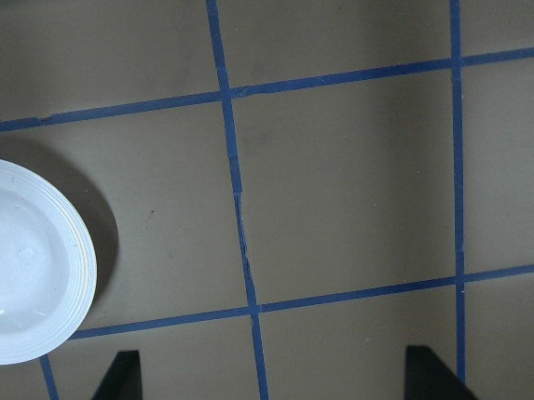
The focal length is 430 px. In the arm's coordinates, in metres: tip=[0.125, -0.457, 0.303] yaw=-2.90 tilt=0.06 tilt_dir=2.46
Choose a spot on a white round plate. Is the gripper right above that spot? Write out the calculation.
White round plate: at (4, 259)
Going straight down, the gripper lands at: (238, 210)
Gap right in the picture ~ -0.251 m
Gap up in the picture ~ -0.046 m
Picture right, in the arm's axes = (cos(yaw), sin(yaw)) = (cos(-2.90), sin(-2.90)) = (-0.971, -0.239)
Picture up, in the arm's axes = (-sin(yaw), cos(yaw)) = (0.239, -0.971)
Move = gap right * picture right + gap up * picture up = -0.251 * (-0.971, -0.239) + (-0.046) * (0.239, -0.971) = (0.233, 0.105) m
Target = tip + move = (0.125, -0.457) + (0.233, 0.105) = (0.358, -0.352) m
Length of the move = sqrt(0.233**2 + 0.105**2) = 0.256 m
Lined up (within 0.02 m)? 0.256 >= 0.02, so no
